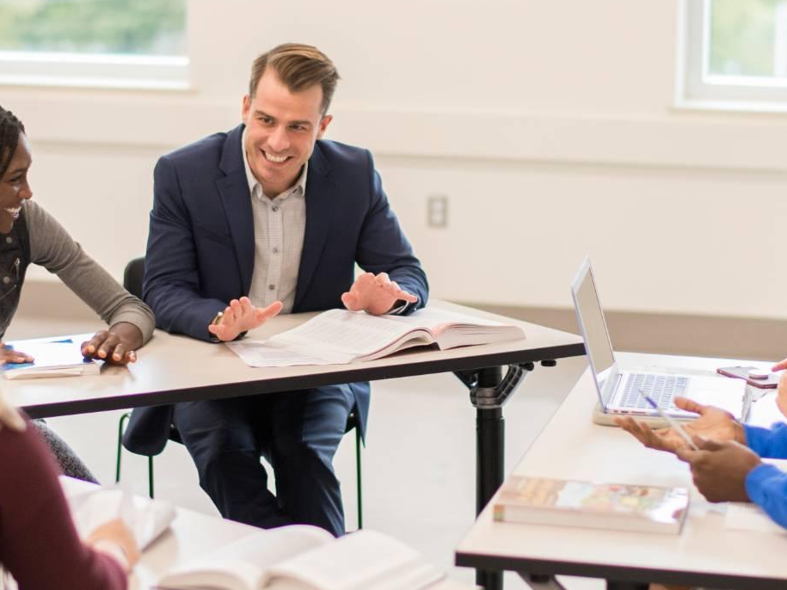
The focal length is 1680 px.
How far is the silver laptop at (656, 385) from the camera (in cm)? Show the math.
Opposite edges: (578, 268), (739, 399)
Physical size ≈ 36.3 cm
Apparent size = √((739 - 578)² + (399 - 268)²) = 208 px
Distance = focal length · physical size / apparent size = 1680 · 36.3 / 208 = 293.2 cm
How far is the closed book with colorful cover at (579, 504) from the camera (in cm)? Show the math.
Opposite edges: (493, 499), (687, 513)
Physical size ≈ 25.3 cm
Apparent size = √((687 - 493)² + (513 - 499)²) = 195 px
Distance = focal length · physical size / apparent size = 1680 · 25.3 / 195 = 218.0 cm
